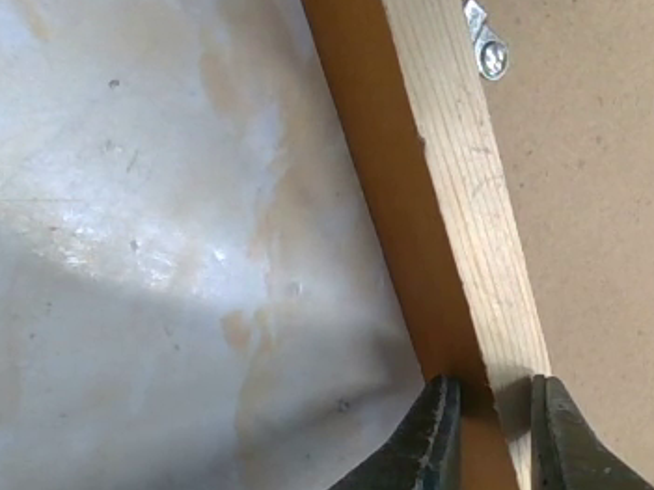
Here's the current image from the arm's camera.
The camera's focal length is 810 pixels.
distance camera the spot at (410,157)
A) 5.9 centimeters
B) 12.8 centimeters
B) 12.8 centimeters
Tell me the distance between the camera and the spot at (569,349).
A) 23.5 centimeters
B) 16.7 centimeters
B) 16.7 centimeters
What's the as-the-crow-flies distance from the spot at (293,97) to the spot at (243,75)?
0.9 centimeters
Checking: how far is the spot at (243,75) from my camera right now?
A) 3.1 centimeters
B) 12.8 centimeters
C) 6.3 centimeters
B) 12.8 centimeters
